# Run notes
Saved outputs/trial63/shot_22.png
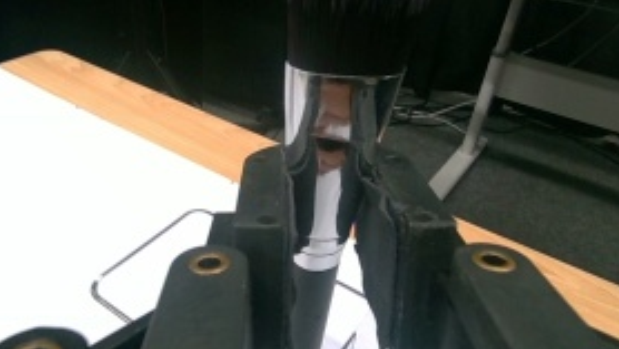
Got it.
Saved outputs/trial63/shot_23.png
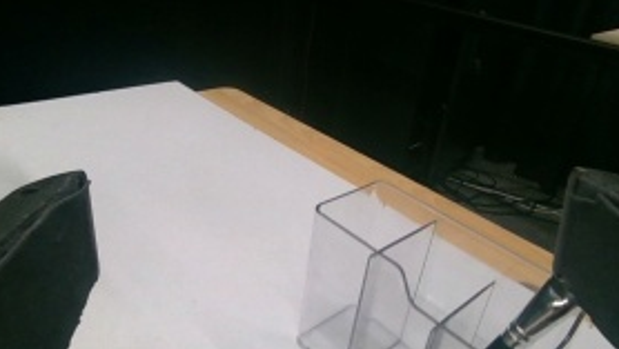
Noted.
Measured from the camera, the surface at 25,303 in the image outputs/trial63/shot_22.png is 11 inches away.
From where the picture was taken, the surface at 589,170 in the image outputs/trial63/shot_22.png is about 70 inches away.
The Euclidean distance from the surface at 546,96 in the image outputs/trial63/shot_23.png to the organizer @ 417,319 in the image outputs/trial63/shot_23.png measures 77 inches.
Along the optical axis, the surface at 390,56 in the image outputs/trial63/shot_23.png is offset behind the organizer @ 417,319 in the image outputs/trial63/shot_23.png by 54 inches.
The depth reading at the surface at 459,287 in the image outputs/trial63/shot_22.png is 3 inches.
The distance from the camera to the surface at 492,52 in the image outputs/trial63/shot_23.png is 68 inches.
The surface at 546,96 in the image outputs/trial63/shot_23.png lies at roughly 77 inches from the camera.
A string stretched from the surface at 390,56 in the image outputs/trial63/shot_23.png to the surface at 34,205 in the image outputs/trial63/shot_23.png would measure 64 inches.
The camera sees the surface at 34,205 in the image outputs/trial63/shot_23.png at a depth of 3 inches.
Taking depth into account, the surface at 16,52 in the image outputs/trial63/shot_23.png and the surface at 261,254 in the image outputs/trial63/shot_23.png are 36 inches apart.
